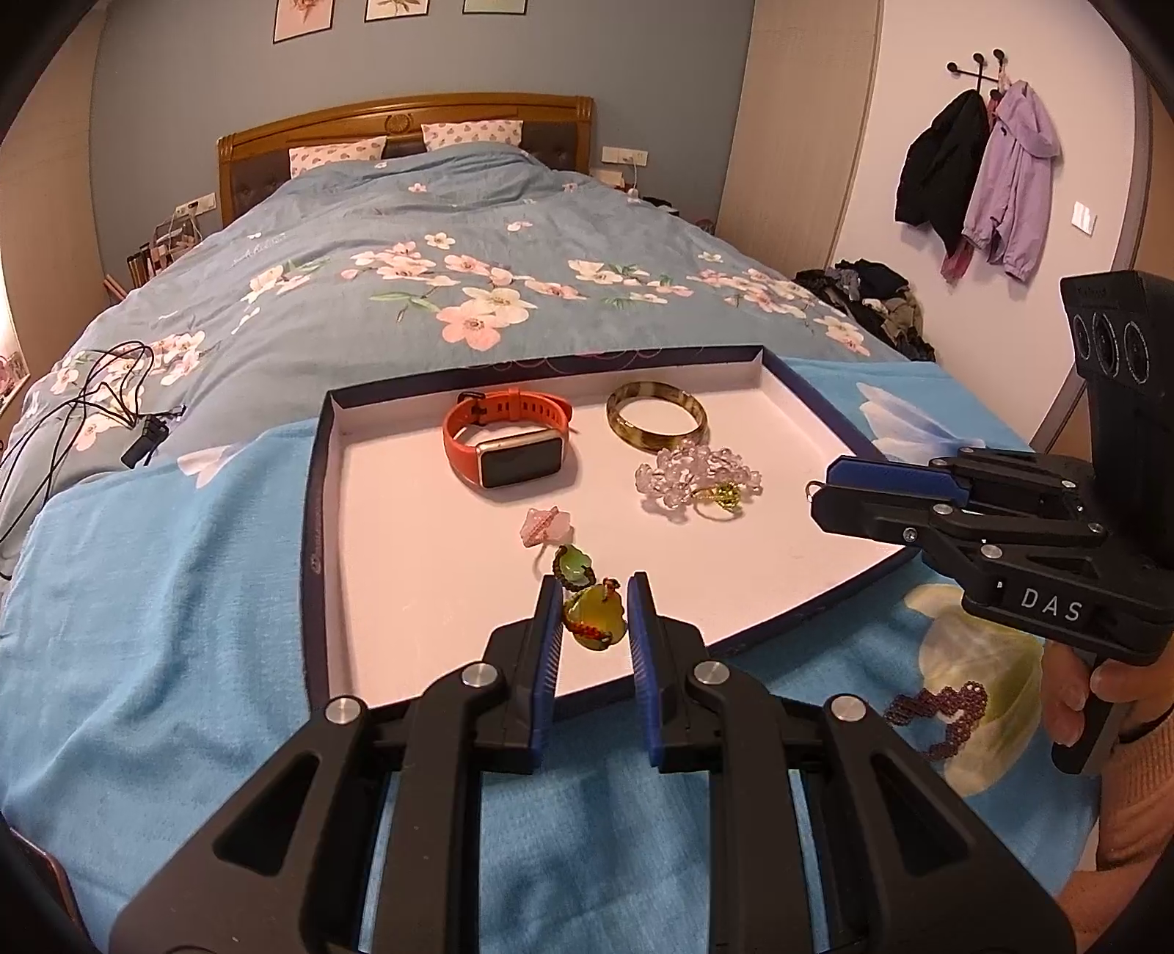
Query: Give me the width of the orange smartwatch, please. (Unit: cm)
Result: Best guess: 6.0cm.
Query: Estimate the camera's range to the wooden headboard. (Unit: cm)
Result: Approximately 160.9cm.
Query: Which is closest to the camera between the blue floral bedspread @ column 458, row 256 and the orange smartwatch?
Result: The orange smartwatch is closest.
